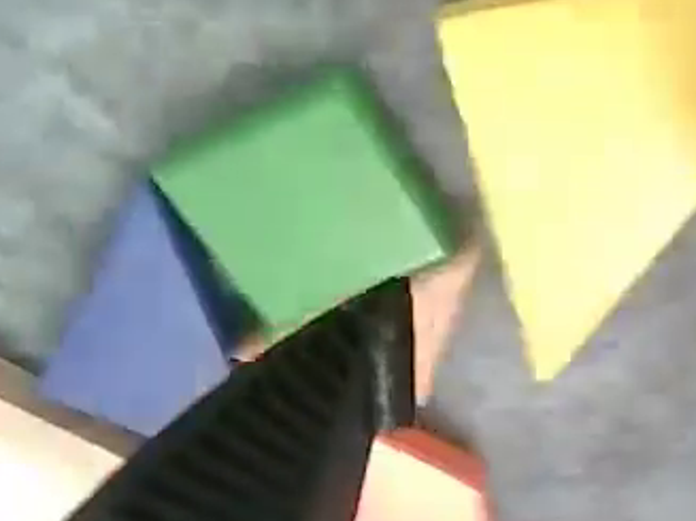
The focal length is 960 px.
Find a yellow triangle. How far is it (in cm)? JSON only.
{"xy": [611, 92], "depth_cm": 13.4}
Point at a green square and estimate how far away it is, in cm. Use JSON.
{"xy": [309, 200], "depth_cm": 15.0}
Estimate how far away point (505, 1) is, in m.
0.135
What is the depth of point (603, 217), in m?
0.142
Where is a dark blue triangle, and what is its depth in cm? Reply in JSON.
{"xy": [143, 347], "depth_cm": 16.5}
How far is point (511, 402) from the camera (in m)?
0.179
